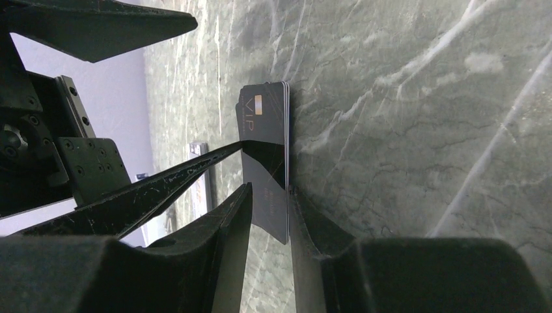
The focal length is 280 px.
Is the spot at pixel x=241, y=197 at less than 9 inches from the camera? yes
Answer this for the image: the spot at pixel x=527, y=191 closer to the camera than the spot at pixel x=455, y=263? no
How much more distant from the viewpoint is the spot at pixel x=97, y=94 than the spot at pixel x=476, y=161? 22.1 inches
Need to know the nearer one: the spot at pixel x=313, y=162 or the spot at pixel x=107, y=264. the spot at pixel x=107, y=264
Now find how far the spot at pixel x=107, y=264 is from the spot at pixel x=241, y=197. 3.4 inches
